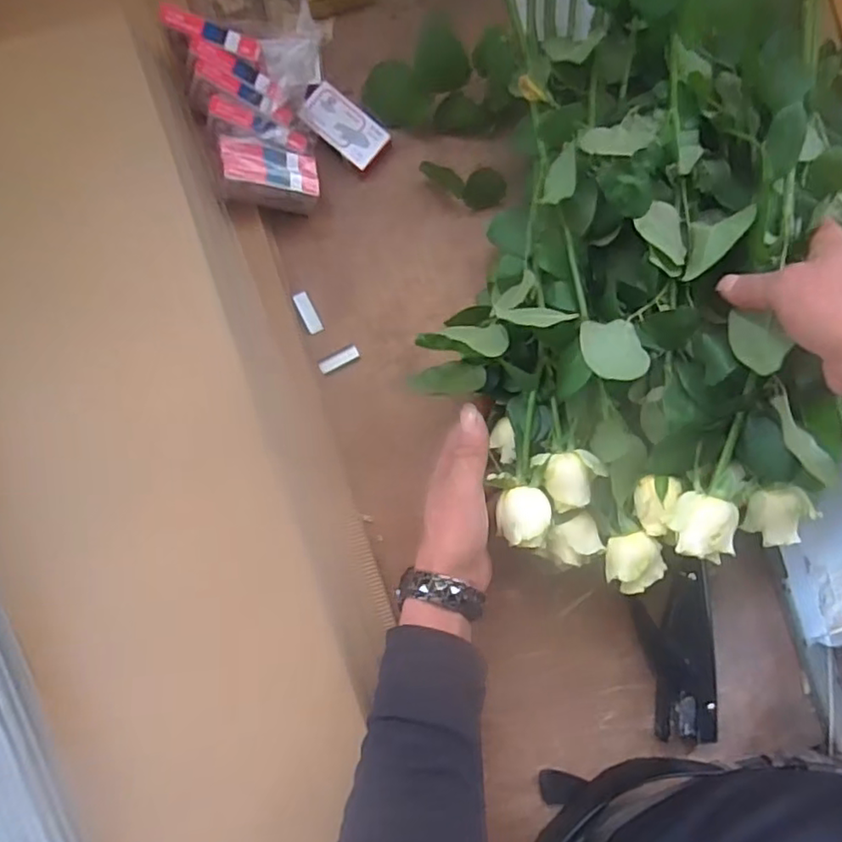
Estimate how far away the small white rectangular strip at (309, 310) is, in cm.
53.1
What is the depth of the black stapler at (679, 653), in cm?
54.2
